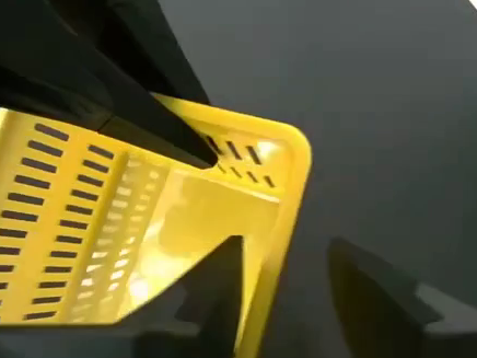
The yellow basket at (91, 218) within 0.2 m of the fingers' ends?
yes

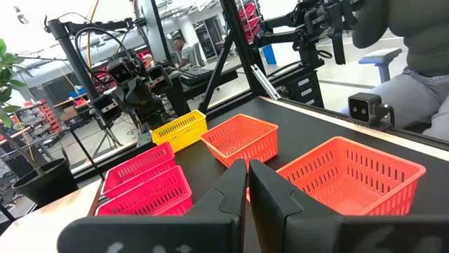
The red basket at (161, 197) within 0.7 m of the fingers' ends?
yes

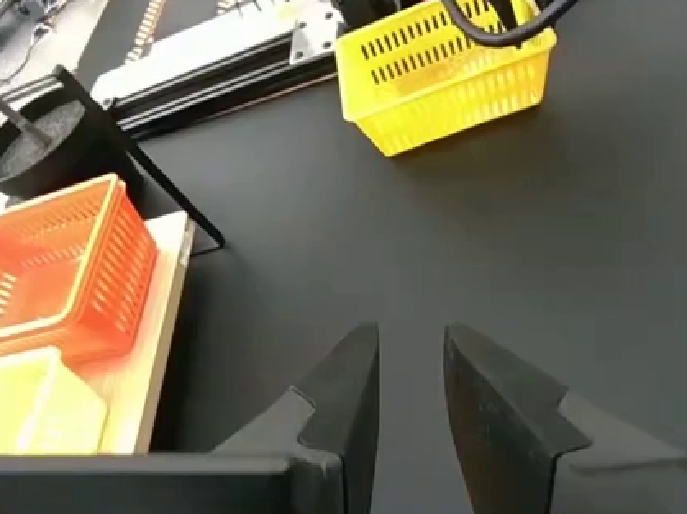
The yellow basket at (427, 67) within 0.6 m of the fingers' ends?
yes

